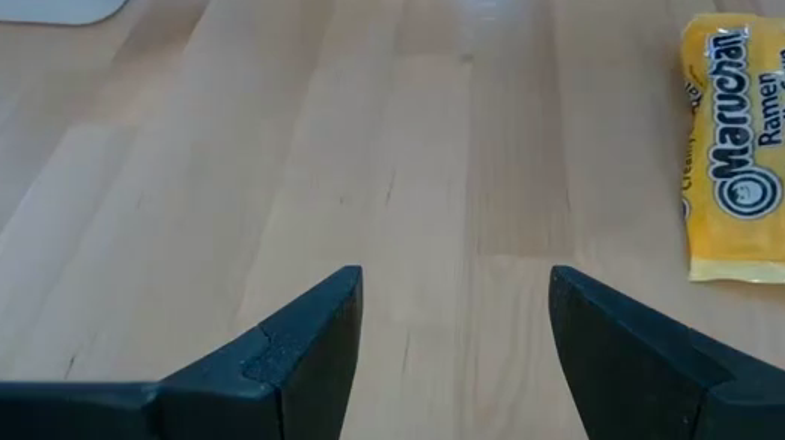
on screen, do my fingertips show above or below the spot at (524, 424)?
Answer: Above
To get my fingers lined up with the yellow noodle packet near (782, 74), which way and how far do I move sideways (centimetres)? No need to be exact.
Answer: Right: 15 centimetres
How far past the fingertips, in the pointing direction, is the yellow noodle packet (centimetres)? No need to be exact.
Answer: 12 centimetres
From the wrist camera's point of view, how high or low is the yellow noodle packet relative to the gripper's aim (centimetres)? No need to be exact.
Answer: Up: 4 centimetres
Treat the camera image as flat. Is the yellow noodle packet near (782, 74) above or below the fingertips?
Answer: Above
